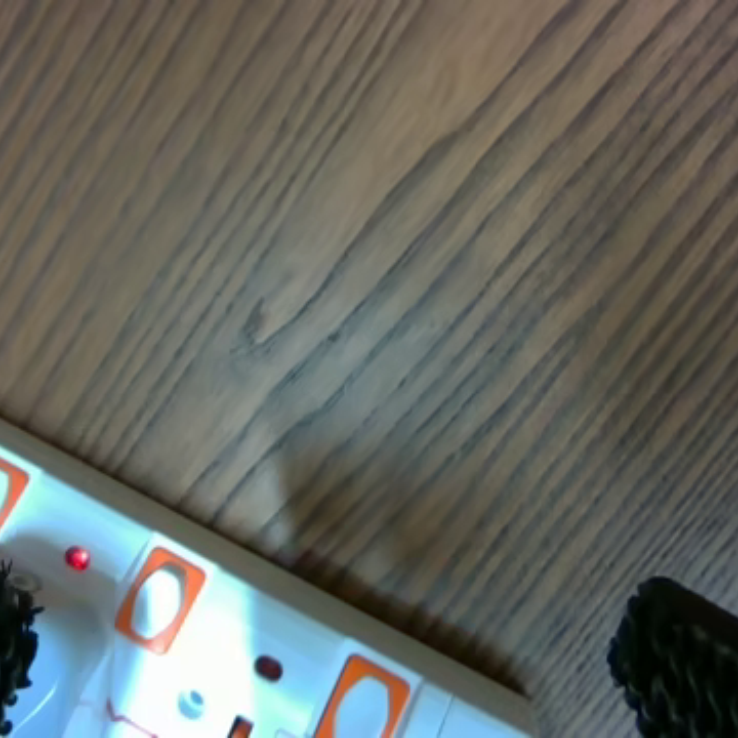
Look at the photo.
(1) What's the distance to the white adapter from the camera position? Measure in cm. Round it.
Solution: Maybe 16 cm.
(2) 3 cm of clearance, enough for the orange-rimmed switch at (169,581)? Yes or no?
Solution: yes
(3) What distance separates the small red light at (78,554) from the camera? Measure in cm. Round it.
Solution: Roughly 16 cm from the viewpoint.
